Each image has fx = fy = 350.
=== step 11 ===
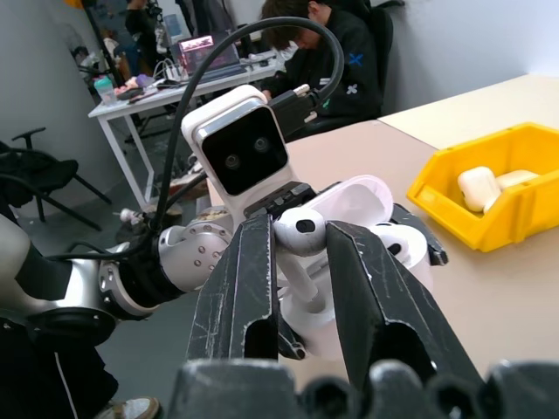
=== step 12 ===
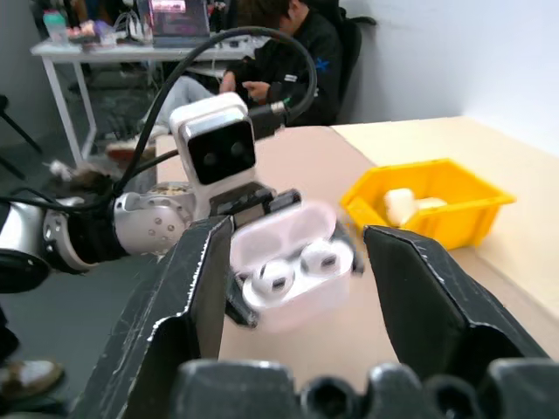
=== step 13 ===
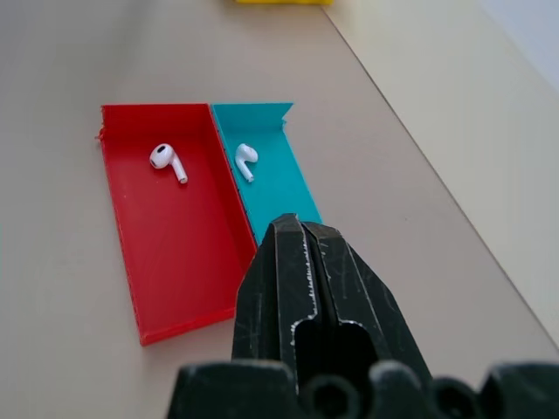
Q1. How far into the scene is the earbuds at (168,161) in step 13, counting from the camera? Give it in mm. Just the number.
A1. 243

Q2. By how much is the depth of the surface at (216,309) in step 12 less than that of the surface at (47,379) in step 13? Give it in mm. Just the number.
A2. 99

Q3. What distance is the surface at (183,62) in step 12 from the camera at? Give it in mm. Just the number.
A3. 230

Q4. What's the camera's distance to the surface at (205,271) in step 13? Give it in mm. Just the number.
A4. 224

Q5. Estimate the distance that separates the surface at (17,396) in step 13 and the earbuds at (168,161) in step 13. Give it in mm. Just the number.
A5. 154

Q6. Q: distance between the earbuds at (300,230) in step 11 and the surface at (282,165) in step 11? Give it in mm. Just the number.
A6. 96

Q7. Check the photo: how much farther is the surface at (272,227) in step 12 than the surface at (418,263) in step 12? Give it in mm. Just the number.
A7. 113

